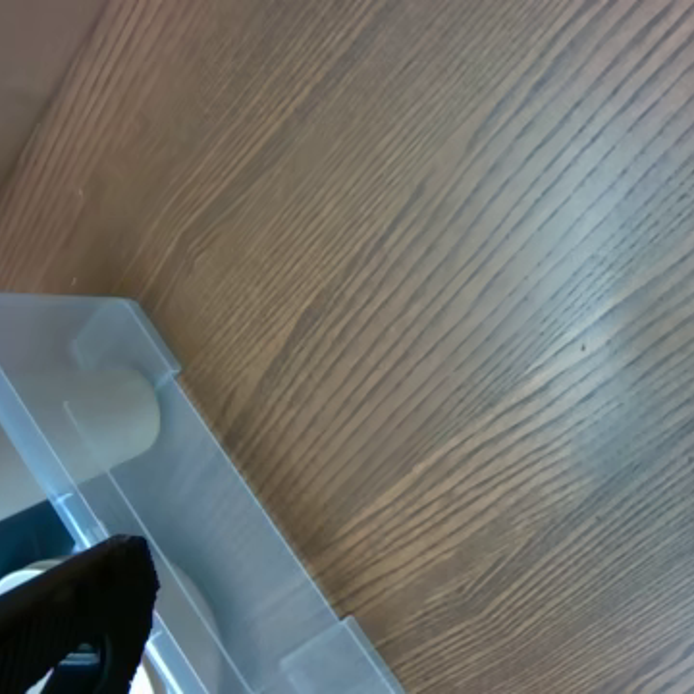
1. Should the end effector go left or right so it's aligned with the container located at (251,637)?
left
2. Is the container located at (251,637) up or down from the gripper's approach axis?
down
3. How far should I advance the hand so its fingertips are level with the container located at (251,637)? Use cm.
24.1 cm
